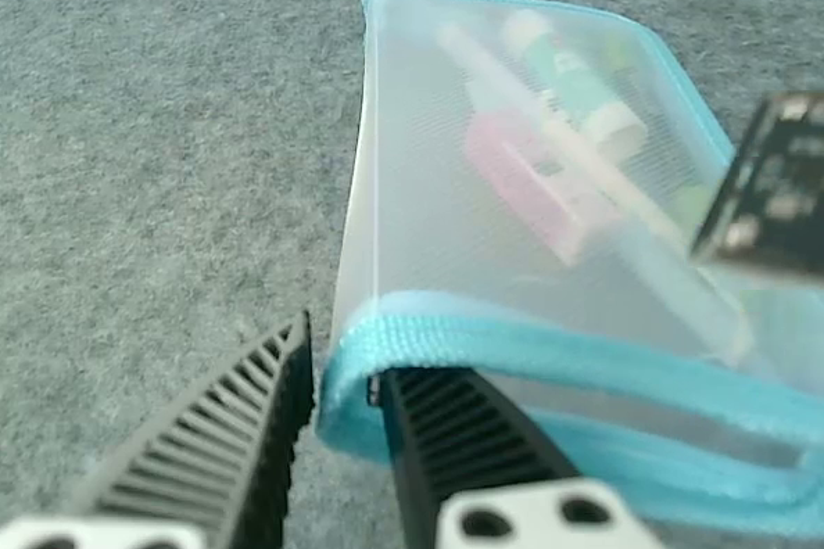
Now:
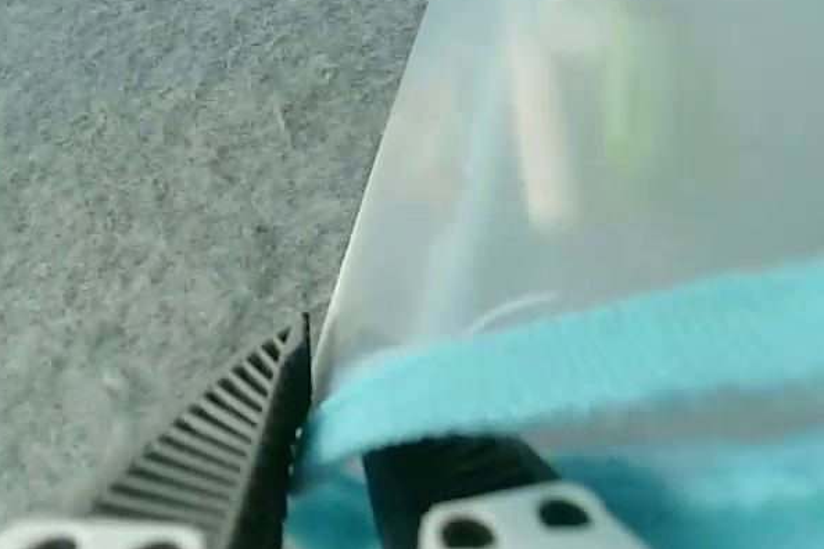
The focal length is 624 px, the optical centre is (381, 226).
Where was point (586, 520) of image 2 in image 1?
on the gripper
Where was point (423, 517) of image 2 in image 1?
on the gripper
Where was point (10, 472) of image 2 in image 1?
[110, 367]
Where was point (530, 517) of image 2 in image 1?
on the gripper
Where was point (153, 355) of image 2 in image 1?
[277, 306]
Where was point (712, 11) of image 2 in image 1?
out of view
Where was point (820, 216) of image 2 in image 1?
out of view
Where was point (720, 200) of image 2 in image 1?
out of view
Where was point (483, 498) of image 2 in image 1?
on the gripper
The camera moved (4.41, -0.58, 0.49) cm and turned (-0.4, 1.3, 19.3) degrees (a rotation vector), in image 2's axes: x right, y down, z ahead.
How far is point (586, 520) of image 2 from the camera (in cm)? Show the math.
Same point in image 1: it moves with the camera, so can't triangulate
Depth by eye ~ 7.3 cm
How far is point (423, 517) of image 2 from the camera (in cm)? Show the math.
Same point in image 1: it moves with the camera, so can't triangulate
Depth by eye ~ 7.7 cm
